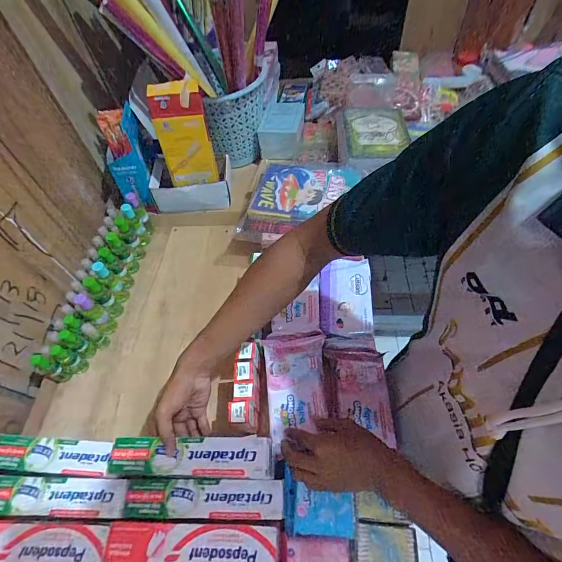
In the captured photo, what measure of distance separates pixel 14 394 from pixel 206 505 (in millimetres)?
422

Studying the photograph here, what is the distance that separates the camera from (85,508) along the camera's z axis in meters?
0.468

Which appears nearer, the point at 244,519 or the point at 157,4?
the point at 244,519

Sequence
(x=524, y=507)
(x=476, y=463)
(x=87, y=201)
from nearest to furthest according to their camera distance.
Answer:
1. (x=524, y=507)
2. (x=476, y=463)
3. (x=87, y=201)

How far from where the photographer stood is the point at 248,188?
879 millimetres

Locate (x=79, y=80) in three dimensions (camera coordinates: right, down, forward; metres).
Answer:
(-0.460, -0.458, 0.773)

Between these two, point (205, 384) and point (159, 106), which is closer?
point (205, 384)

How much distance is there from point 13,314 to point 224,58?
0.758m

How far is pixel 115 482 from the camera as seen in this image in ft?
1.586

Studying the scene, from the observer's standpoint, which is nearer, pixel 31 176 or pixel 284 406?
pixel 284 406

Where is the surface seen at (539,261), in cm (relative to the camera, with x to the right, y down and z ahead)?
(17.3, -1.3, 22.6)

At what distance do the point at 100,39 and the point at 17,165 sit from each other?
0.424m

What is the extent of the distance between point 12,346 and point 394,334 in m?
1.236

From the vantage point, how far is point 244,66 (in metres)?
0.980

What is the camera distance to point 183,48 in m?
0.748

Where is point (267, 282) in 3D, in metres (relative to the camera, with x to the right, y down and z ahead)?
(-0.019, 0.003, 0.462)

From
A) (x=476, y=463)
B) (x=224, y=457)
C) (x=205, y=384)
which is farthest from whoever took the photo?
(x=205, y=384)

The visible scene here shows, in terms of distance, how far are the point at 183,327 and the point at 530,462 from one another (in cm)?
60.2

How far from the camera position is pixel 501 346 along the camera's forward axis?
27.2 cm

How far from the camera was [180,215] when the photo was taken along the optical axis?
2.780ft

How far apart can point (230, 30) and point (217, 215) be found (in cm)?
40.3

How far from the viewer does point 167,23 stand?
69.8 centimetres

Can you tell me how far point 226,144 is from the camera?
89.1 centimetres
